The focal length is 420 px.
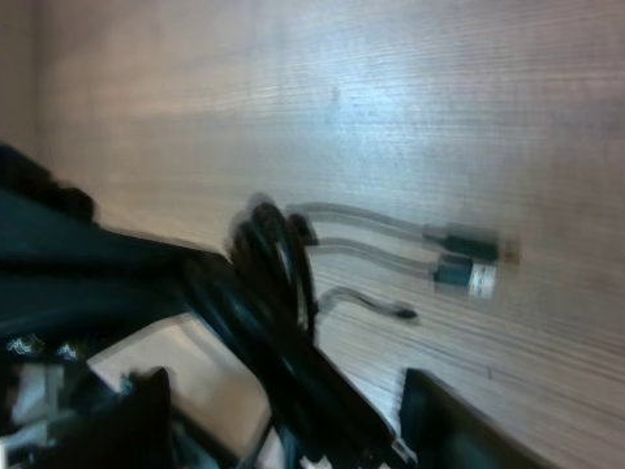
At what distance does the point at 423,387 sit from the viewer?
0.09 meters

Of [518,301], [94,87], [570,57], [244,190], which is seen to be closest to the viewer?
[570,57]

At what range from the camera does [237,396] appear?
43.2 centimetres

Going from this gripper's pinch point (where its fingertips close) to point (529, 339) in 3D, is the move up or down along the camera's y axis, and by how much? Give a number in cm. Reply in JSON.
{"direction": "down", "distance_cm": 2.6}

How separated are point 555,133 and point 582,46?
44 millimetres

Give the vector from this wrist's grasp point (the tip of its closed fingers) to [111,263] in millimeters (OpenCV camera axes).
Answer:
(-51, -27, 18)

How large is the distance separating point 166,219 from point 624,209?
435 mm

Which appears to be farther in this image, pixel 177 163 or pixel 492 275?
pixel 177 163

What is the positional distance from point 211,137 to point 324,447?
37.7cm

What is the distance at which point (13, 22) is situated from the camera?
0.73 m

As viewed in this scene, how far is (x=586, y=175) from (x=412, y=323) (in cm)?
13.8

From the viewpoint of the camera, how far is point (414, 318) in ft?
0.96

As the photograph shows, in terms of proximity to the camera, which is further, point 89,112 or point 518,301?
point 89,112

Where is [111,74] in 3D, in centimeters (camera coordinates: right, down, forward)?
(-27.8, -22.1, 56.8)

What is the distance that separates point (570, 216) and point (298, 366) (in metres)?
0.20

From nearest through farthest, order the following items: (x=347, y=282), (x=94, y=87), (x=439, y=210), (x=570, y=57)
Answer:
(x=570, y=57) < (x=439, y=210) < (x=347, y=282) < (x=94, y=87)

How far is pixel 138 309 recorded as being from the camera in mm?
113

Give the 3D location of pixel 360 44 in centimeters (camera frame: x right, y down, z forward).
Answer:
(3.4, -13.7, 30.6)

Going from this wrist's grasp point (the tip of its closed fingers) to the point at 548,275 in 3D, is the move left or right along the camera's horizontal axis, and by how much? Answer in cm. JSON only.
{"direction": "right", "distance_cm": 13.5}

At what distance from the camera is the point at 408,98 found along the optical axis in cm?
28.5

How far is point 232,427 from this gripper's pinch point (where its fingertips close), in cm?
39.6

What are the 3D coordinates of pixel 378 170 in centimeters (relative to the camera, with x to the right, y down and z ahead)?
(4.7, -4.6, 30.3)

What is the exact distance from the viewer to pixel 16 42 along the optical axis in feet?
2.43

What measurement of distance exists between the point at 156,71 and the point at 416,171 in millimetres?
360

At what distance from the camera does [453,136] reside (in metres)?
0.27

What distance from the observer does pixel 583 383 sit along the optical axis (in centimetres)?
23.2

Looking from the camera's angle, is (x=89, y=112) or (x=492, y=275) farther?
(x=89, y=112)
